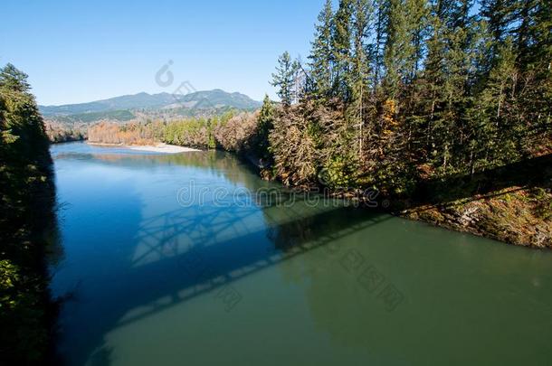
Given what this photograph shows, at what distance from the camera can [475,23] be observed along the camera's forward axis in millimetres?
22625

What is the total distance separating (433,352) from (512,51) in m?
26.6

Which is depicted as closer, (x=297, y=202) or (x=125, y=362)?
(x=125, y=362)

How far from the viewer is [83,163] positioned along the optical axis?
60875mm

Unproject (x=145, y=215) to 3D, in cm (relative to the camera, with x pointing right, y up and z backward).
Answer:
(-1153, -287, -2417)

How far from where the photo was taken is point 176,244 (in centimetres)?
1831

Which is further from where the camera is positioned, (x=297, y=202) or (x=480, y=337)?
(x=297, y=202)

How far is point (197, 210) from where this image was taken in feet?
83.4

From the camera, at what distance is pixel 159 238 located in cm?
1925

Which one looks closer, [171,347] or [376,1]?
[171,347]

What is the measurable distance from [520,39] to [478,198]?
16.2m

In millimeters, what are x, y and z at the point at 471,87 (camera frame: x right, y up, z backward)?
(16029, 7848, -22438)

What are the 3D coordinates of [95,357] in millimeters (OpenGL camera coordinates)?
(-6172, -5970, -9375)

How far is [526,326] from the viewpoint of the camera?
416 inches

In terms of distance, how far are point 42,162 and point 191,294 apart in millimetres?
48341

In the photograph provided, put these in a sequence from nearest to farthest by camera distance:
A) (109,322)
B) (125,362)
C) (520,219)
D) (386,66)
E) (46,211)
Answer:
1. (125,362)
2. (109,322)
3. (520,219)
4. (46,211)
5. (386,66)

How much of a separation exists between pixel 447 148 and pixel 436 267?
10.3 metres

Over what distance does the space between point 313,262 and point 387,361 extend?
289 inches

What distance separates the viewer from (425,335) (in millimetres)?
10367

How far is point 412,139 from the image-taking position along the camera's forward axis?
81.9 ft

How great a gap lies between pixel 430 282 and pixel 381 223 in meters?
7.69

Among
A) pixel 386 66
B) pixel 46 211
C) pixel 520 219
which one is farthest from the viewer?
pixel 386 66

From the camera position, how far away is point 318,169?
98.6ft
